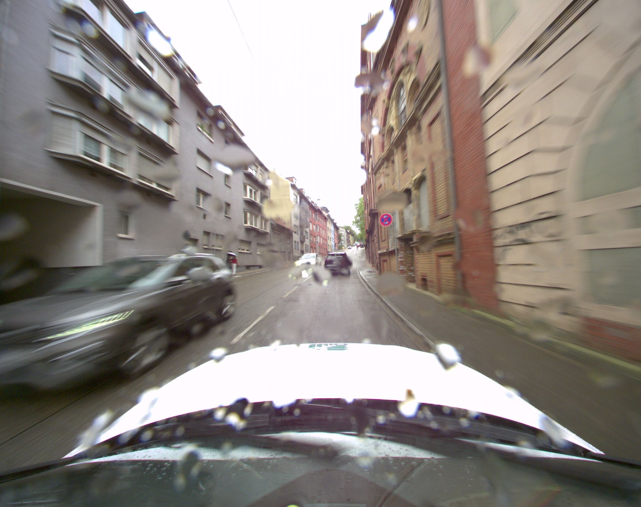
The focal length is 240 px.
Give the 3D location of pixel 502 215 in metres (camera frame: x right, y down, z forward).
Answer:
(3.48, -0.70, 4.70)

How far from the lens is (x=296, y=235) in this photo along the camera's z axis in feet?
136

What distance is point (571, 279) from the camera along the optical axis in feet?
11.4

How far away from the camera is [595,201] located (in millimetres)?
3124

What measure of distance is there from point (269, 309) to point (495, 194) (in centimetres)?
597

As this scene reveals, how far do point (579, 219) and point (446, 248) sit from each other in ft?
11.1

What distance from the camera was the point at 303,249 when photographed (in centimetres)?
4588

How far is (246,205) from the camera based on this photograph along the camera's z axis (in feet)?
79.0

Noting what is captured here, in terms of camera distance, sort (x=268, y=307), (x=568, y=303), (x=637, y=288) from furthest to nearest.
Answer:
(x=268, y=307) > (x=568, y=303) > (x=637, y=288)

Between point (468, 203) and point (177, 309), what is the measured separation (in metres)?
6.33

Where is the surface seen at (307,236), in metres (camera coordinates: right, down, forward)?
(-3.72, -3.18, 49.68)

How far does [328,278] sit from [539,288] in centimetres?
1197

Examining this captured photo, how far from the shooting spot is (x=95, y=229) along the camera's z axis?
9529 millimetres

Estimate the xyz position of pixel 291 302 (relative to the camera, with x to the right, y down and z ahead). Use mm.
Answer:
(-1040, 1562, 7562)

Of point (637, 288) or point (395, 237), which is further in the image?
point (395, 237)

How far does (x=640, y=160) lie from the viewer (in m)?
2.68

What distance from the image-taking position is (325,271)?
631 inches

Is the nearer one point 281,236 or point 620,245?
point 620,245

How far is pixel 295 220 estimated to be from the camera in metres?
41.6

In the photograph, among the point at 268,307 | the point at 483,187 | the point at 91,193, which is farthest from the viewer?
the point at 91,193

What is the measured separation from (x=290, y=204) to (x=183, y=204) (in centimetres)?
2520

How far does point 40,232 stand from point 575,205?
16.2 metres

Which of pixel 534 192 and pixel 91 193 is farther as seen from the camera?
pixel 91 193
